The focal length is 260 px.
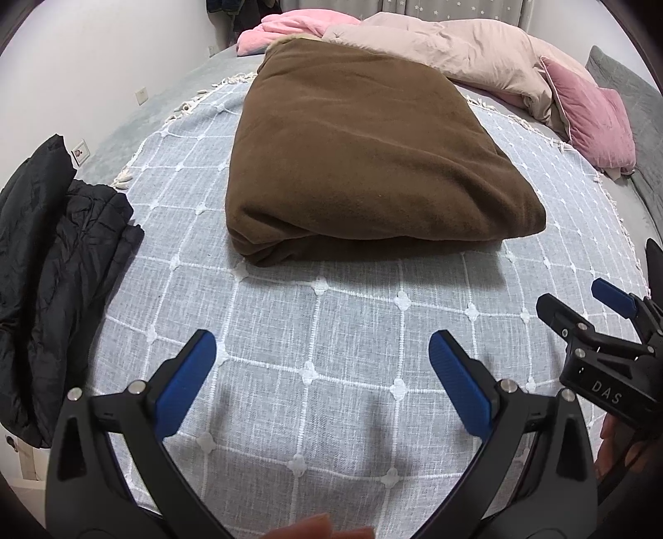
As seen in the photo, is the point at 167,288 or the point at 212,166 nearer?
the point at 167,288

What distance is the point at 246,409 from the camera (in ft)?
0.520

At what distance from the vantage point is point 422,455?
0.447 feet

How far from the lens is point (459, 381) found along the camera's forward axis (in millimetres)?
82

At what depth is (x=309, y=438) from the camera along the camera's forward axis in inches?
5.81

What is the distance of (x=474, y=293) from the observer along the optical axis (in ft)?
0.674

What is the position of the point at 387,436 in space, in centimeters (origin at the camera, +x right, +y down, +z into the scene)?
(4.5, 11.9, 14.7)

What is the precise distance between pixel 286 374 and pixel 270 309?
0.176ft

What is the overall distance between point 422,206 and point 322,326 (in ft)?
0.375

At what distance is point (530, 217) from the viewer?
158 mm

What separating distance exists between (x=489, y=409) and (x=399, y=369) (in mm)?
117

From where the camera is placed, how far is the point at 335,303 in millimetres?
200

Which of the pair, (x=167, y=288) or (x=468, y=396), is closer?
(x=468, y=396)

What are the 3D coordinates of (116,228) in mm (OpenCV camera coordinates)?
(-210, -39, 193)

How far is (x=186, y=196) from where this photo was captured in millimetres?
261

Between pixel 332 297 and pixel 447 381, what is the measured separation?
12.3 cm
